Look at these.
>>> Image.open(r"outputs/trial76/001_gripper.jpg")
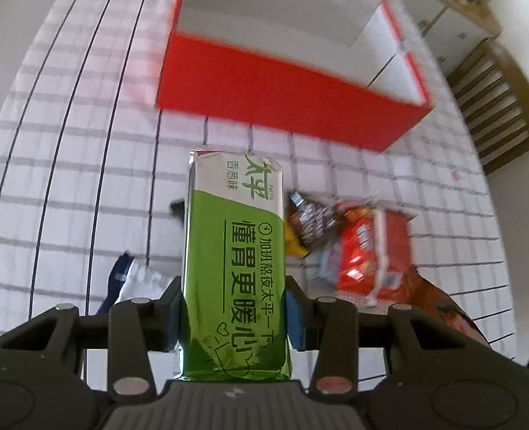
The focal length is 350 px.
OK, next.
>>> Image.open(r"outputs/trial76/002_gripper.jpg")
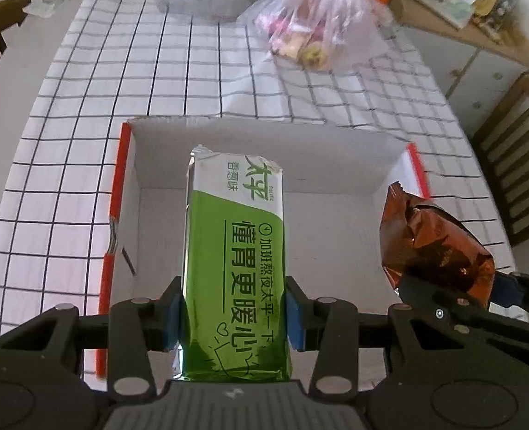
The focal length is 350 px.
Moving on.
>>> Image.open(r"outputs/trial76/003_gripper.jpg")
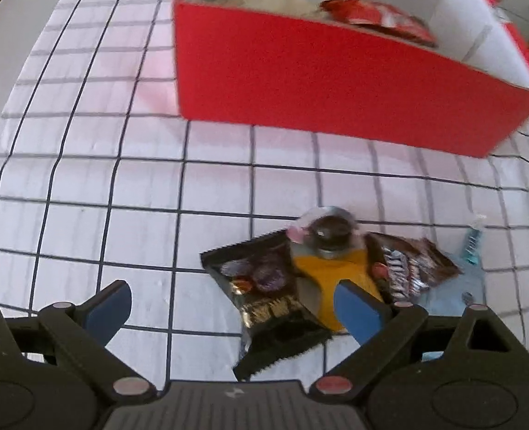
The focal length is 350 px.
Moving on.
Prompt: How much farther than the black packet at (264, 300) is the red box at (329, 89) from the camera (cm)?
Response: 2.9 centimetres.

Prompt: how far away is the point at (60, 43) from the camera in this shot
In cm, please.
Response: 25.2 centimetres.

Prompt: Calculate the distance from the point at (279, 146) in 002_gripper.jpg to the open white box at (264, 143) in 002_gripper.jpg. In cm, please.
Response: 1.5 centimetres.

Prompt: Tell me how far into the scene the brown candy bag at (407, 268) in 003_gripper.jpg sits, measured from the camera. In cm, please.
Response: 19.2 centimetres.

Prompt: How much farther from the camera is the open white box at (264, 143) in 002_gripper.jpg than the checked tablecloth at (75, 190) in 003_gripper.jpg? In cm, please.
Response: 10.3 centimetres.

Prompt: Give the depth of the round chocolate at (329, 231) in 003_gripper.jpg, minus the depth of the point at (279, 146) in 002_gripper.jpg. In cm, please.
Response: -10.1 centimetres.

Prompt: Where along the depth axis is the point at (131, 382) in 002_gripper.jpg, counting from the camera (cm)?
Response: 6.0 centimetres.

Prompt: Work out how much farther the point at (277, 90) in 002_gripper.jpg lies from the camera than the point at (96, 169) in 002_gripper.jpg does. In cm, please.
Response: 9.3 centimetres.

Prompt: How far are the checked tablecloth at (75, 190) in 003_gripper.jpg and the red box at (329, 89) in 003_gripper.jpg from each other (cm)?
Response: 17.9 centimetres.

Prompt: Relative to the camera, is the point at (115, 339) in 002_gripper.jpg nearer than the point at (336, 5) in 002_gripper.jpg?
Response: Yes.

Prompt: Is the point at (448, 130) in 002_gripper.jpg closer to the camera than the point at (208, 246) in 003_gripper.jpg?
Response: No.

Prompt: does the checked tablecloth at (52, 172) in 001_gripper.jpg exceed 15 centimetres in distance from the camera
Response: Yes.

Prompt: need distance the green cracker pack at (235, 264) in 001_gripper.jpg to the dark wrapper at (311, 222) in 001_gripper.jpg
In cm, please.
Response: 18.9 centimetres.

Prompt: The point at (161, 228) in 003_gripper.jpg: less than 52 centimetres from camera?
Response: Yes.

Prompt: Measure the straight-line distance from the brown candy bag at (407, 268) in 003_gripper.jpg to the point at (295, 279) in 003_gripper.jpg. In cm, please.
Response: 7.0 centimetres.

